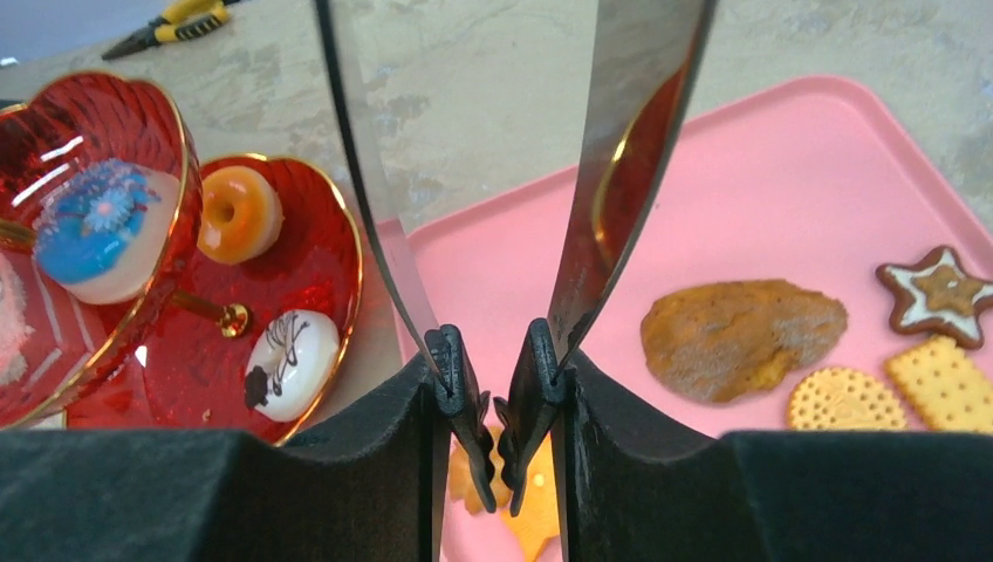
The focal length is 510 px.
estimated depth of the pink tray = 28.4 cm
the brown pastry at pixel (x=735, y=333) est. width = 5.5 cm
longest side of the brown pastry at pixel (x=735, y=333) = 10.0 cm
